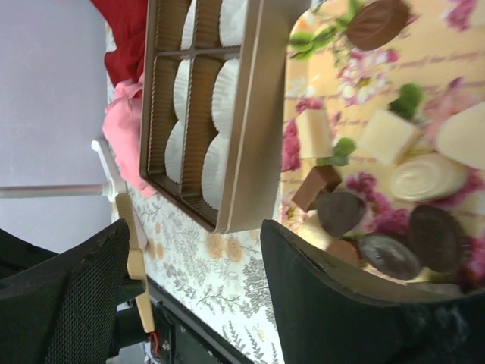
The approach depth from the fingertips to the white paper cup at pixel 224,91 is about 21.7 cm.
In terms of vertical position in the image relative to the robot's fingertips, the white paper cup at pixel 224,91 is further up.
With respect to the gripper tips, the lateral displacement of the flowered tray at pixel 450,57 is 13.8 cm right.
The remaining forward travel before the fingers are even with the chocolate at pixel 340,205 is 5.0 cm.
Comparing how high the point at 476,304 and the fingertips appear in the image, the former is lower.
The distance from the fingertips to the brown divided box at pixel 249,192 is 14.7 cm.
